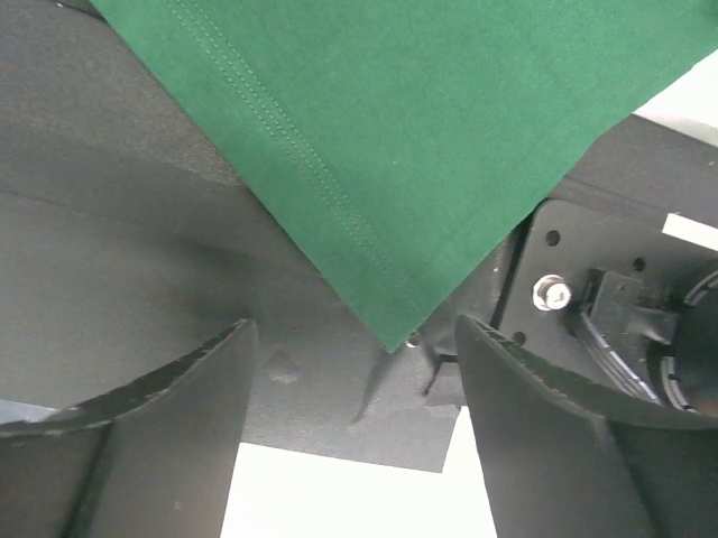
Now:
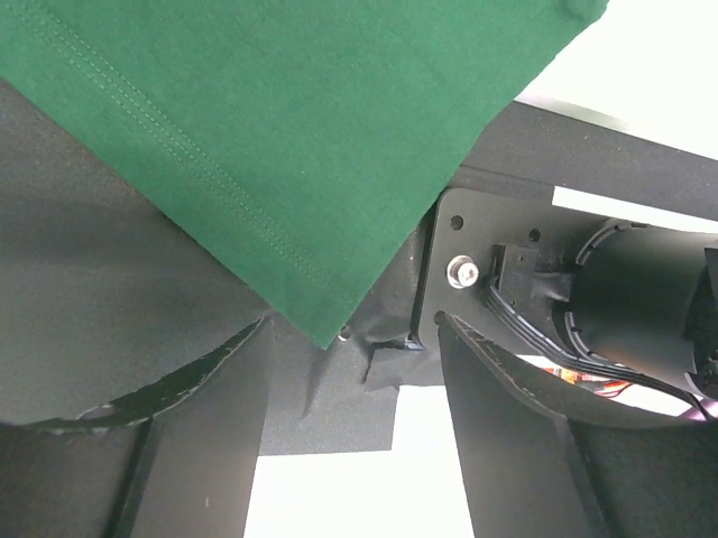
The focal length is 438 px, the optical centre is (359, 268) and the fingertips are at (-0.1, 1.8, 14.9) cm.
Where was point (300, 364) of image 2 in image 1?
[360, 365]
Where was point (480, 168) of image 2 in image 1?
[586, 183]
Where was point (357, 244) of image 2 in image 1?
[439, 247]
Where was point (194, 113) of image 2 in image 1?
[293, 88]
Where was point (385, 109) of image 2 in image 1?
[490, 106]
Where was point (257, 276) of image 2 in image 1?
[331, 264]
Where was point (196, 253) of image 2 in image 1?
[275, 233]
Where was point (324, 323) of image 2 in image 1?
[394, 325]
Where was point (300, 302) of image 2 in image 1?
[371, 298]
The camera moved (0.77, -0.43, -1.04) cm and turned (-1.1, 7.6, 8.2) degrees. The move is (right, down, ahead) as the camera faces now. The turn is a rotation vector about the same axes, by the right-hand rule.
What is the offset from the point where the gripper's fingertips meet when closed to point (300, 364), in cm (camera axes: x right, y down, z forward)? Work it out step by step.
Match in image 1: (360, 365)
Lens distortion: small, but the shift is too small to rely on once the turn is undone
Estimated depth ≈ 17.3 cm
Right of the camera = (x - centre x) · depth / focal length = (300 - 359) · 17.3 / 438 = -2.3 cm
Down from the camera = (y - centre y) · depth / focal length = (364 - 268) · 17.3 / 438 = 3.8 cm
From the fingertips = (right, down, depth) - fingertips = (-2.3, 3.8, 17.3) - (-0.1, 1.8, 14.9) = (-2.2, 2.0, 2.4) cm
If I closed now, would that point be between the fingertips? no
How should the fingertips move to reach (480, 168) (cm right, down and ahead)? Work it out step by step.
Match in image 1: (586, 183)
Lens distortion: small, but the shift is too small to rely on once the turn is undone
Estimated depth ≈ 19.4 cm
Right of the camera = (x - centre x) · depth / focal length = (480 - 359) · 19.4 / 438 = 5.4 cm
Down from the camera = (y - centre y) · depth / focal length = (168 - 268) · 19.4 / 438 = -4.4 cm
From the fingertips = (right, down, depth) - fingertips = (5.4, -4.4, 19.4) - (-0.1, 1.8, 14.9) = (5.5, -6.2, 4.5) cm
If I closed now, would that point be between the fingertips? no
